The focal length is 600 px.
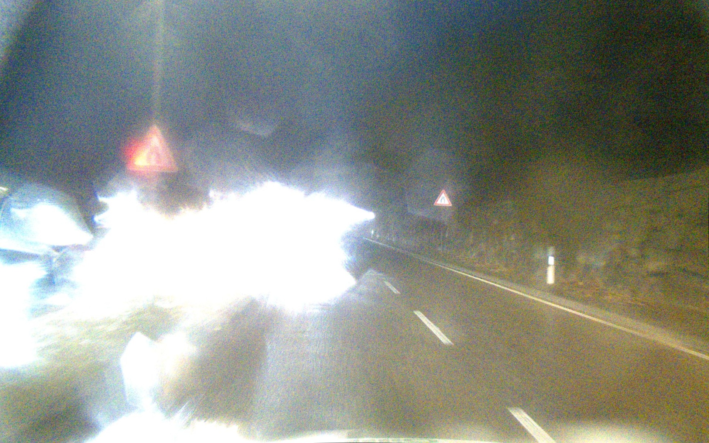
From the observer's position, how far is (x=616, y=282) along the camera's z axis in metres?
12.3

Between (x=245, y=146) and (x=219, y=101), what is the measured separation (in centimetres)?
85

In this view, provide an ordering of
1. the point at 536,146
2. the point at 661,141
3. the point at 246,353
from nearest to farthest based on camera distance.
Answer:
1. the point at 246,353
2. the point at 661,141
3. the point at 536,146

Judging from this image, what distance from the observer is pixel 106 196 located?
9.91 meters

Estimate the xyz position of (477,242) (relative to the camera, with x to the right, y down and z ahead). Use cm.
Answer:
(471, 94, 2395)

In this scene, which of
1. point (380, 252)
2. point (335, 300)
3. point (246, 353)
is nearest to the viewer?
point (246, 353)

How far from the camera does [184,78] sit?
1016 cm

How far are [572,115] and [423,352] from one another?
75.2 feet

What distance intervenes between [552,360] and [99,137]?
7.67m

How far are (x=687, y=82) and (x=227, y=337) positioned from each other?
14.5 metres

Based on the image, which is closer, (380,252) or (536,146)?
(536,146)

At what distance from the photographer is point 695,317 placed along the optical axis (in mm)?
9034

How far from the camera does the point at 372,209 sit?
67245 mm

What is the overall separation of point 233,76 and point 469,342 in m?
5.82

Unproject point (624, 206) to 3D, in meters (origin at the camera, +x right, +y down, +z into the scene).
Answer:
(5.60, -0.24, 12.62)

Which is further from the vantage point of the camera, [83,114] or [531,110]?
[531,110]

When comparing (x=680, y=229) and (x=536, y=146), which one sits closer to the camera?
(x=680, y=229)

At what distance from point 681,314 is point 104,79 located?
32.7 feet

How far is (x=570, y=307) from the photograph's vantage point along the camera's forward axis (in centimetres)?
1171

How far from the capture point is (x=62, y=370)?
5812mm

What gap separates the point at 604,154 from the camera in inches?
875

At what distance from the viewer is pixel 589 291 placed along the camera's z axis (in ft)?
41.4

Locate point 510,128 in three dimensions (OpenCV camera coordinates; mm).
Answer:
(7566, -4290, 29997)
